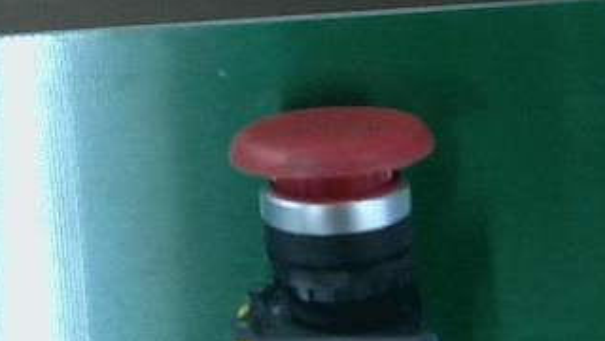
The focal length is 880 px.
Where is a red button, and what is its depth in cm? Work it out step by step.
Position in the image: (318, 152)
Endpoints: (231, 154), (426, 154)
Apparent span = 426 − 231 = 195 px
Physical span ≈ 4.0 cm
Distance = focal length × physical span ÷ apparent span = 880 × 4.0 ÷ 195 = 18.1 cm
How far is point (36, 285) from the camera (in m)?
0.20
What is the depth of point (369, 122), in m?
0.18
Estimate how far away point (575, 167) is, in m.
0.19
